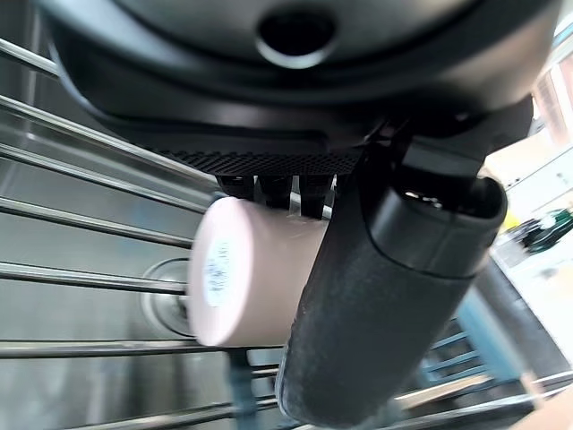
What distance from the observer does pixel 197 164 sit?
0.084 m

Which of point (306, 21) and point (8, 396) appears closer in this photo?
point (306, 21)

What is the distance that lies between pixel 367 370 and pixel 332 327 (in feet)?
0.052

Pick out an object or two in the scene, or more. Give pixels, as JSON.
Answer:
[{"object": "cup", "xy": [235, 279]}]

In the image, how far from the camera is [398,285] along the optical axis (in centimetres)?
6.0

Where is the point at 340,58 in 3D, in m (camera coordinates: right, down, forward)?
(0.006, -0.026, 0.042)

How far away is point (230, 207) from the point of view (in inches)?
5.40

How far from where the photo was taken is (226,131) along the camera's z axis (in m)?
0.055

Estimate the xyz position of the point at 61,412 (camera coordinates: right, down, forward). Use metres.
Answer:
(-0.108, 0.085, 0.121)

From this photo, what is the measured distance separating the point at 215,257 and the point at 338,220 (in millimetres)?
94

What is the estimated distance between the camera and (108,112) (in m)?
0.053

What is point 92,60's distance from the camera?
4.4 centimetres

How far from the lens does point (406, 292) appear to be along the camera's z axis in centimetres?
6.1

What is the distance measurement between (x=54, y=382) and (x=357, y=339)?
14.8cm

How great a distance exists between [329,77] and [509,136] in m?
0.038

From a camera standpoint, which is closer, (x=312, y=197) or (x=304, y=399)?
(x=304, y=399)

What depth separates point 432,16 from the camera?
38 mm

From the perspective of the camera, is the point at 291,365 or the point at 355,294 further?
the point at 291,365
